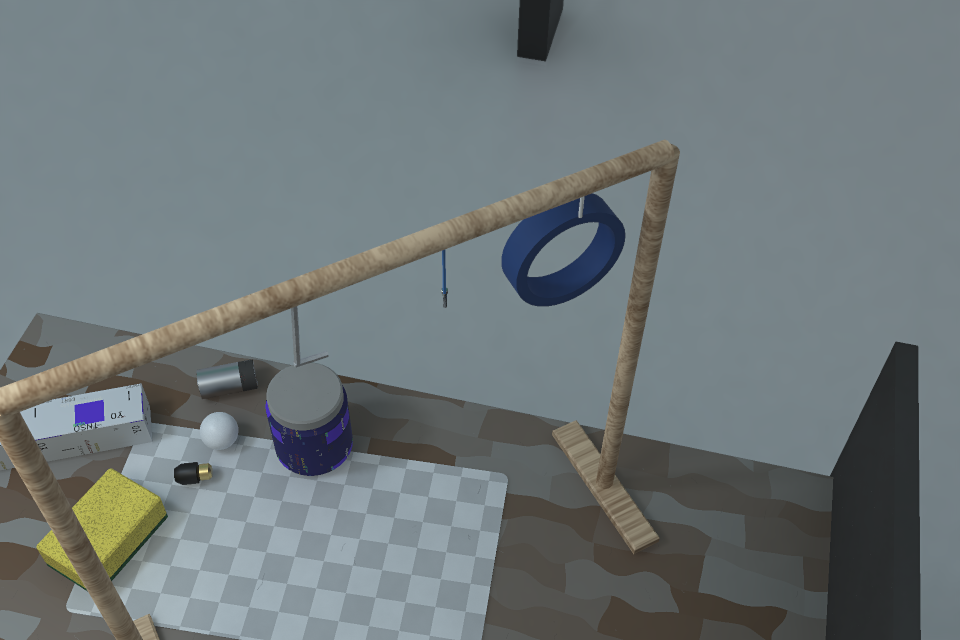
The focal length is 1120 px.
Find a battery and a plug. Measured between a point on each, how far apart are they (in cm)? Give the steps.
Battery: at (227, 379), depth ≈ 120.6 cm
Plug: at (192, 473), depth ≈ 114.0 cm
Gap across the image ≈ 9.5 cm
Depth gap = 120.6 - 114.0 = 6.6 cm
Total distance = √(gap across the image² + depth gap²) = √(9.5² + 6.6²) = 11.6 cm
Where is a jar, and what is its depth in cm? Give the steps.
Location: (309, 419)
Edges: (269, 425), (348, 414)
Size in the image = √((348 - 269)² + (425 - 414)²) = 80 px
Physical size ≈ 7.9 cm
Distance from the camera = focal length × physical size / size in the image = 1120 × 7.9 / 80 = 110.6 cm
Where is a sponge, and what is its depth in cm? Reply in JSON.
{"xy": [109, 525], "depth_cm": 108.1}
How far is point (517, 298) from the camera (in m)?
2.447
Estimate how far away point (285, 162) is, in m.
2.711
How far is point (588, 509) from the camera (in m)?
1.145
